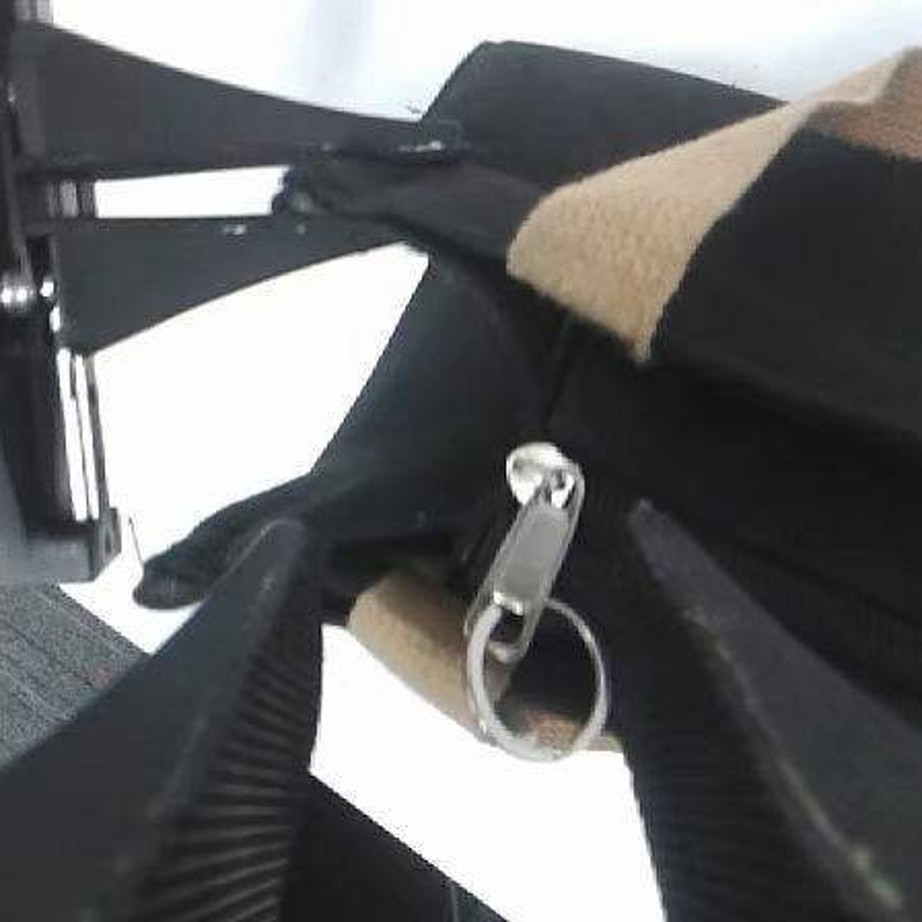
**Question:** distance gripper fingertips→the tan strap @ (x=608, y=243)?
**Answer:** The tan strap @ (x=608, y=243) is 5.8 cm away.

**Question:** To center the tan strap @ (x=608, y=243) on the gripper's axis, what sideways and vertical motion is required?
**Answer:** The gripper should go 2.2 cm to the right and 3.1 cm up.

